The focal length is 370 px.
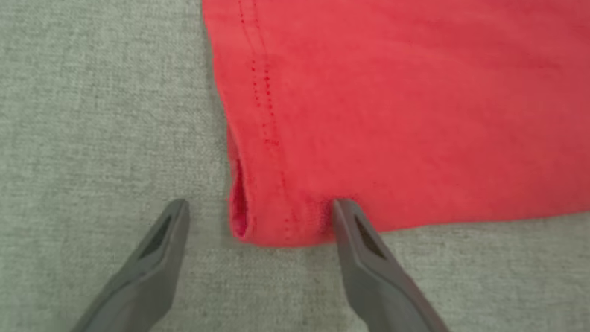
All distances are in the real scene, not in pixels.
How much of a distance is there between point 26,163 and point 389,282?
9.3 centimetres

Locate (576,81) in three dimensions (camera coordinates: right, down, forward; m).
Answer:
(0.102, -0.031, 0.140)

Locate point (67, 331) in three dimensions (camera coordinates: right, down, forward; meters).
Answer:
(-0.053, 0.039, 0.079)

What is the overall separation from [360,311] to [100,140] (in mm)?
78

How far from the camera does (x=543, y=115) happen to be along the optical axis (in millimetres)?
131

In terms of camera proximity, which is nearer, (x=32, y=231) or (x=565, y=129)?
(x=32, y=231)

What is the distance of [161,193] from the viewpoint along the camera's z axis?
9.3cm

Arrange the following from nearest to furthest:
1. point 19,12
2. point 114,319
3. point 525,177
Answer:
point 114,319
point 19,12
point 525,177

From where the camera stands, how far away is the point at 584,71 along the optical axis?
14.2 centimetres

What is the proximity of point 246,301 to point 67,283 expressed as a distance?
0.144 ft

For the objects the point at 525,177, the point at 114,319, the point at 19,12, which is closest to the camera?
the point at 114,319

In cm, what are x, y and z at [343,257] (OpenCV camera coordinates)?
(1.1, 2.2, 9.0)

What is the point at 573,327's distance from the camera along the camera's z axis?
0.367 ft

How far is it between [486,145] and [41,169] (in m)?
0.131

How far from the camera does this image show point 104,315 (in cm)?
6.4

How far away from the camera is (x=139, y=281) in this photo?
0.072 m

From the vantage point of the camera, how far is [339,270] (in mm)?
98

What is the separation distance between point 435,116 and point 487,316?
0.199ft

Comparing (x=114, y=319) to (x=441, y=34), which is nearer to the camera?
(x=114, y=319)

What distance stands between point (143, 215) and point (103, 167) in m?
0.017

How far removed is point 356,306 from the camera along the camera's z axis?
0.084 metres

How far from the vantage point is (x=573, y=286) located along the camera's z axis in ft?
0.377
